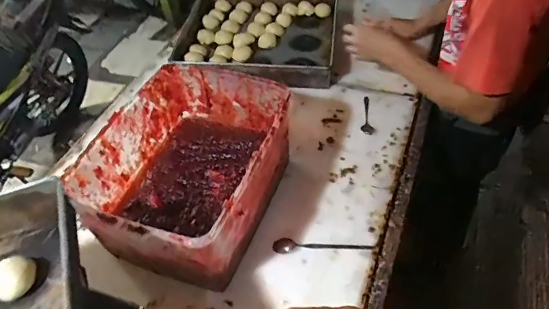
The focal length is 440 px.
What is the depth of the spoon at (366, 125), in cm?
98.0
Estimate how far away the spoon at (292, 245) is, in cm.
77.0
